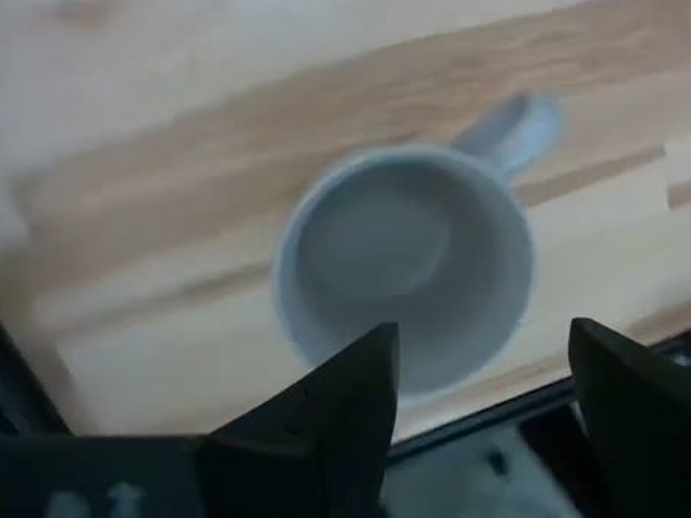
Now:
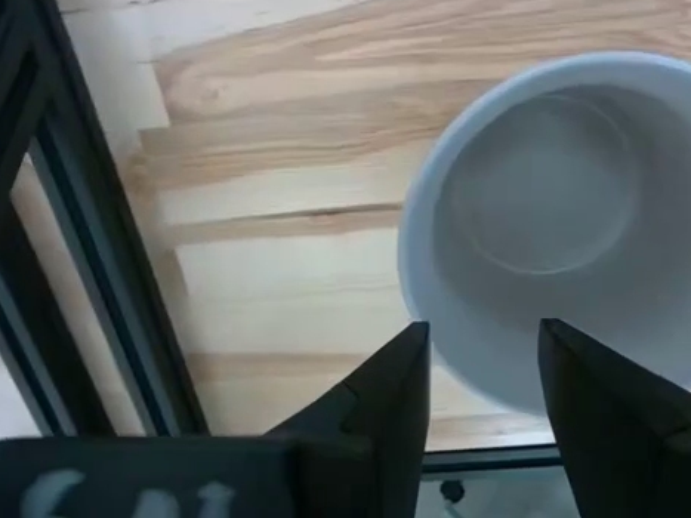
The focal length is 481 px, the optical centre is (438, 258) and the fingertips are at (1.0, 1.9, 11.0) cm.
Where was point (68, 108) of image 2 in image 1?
out of view
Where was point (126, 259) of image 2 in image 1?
[2, 362]
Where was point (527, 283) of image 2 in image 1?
[380, 304]
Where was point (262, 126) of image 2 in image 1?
[126, 222]
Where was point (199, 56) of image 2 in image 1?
[53, 171]
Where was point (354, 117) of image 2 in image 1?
[209, 202]
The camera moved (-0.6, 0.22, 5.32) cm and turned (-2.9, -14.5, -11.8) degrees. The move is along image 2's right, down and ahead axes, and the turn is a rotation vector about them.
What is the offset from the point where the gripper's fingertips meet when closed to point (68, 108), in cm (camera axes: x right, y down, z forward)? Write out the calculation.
In image 1: out of view, so can't triangulate
Estimated depth: about 19.1 cm
Right of the camera: about -14.9 cm
Down from the camera: about -6.0 cm
Offset = (right, down, depth) - fingertips = (-14.9, -6.0, 19.1) - (1.0, 1.9, 11.0) = (-15.9, -7.9, 8.1) cm
Between the fingers? no
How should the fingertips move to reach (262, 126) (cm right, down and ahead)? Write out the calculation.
In image 1: (126, 222)
Lens distortion: small
Corrected for the turn = (126, 222) rotated by (2.9, 14.5, 11.8) degrees = (289, 158)
Disparity in y = 158 - 126 = 32 px
Pixels from centre = 158 - 258 = -100 px
Depth = (focal length * move down - pixels from centre * move ahead) / disparity = (481 * 0.22 - (-100) * 5.32) / 32 = (105.82 - (-532)) / 32 = 637.82 / 32 = 19.9 cm
Right of the camera = (x - centre x) * depth / focal length = (262 - 438) * 19.9 / 481 = -7.3 cm
Down from the camera = (y - centre y) * depth / focal length = (126 - 258) * 19.9 / 481 = -5.5 cm
Offset = (right, down, depth) - fingertips = (-7.3, -5.5, 19.9) - (1.0, 1.9, 11.0) = (-8.3, -7.4, 8.9) cm
Between the fingers? no
